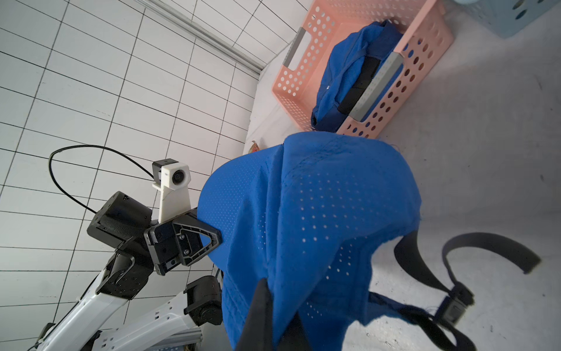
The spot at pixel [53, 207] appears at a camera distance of 538mm.
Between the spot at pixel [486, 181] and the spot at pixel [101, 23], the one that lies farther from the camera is the spot at pixel [101, 23].
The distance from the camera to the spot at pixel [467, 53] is 240mm.
